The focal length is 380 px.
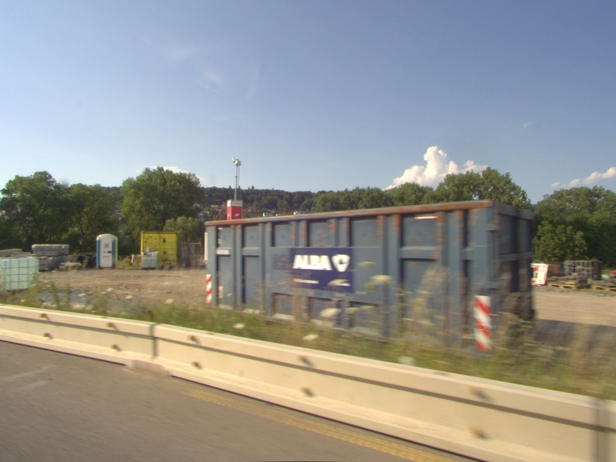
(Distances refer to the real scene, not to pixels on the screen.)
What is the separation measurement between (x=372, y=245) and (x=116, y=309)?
407 cm

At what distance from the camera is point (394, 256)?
6019 mm

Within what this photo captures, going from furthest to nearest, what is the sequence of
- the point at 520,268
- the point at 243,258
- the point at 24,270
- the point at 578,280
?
the point at 578,280 → the point at 24,270 → the point at 243,258 → the point at 520,268

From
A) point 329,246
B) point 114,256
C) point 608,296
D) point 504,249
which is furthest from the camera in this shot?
point 114,256

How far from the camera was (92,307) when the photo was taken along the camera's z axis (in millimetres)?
5791

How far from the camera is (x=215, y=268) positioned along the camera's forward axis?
9.04m

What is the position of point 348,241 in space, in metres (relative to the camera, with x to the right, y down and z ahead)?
(0.69, 0.18, 6.57)

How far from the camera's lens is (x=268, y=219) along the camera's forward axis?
7.80 m

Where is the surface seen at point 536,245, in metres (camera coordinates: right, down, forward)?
(4.12, 0.26, 6.94)

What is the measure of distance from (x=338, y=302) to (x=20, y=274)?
11805 millimetres

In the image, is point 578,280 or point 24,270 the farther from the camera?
point 578,280

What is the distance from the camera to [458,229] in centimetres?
538

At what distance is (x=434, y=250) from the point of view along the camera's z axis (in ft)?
18.4

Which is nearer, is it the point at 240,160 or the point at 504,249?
the point at 504,249

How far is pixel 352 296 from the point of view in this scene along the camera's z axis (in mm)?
6448

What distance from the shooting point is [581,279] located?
55.6 ft

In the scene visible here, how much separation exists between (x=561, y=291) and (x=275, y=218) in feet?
47.4

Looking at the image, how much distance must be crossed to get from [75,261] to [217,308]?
21.8m

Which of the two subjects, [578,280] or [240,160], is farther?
[240,160]

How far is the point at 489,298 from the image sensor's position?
5067mm

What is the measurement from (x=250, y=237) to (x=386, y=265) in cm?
335

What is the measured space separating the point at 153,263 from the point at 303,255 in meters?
21.3

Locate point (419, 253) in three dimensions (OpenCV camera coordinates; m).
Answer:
(1.68, 0.33, 5.77)
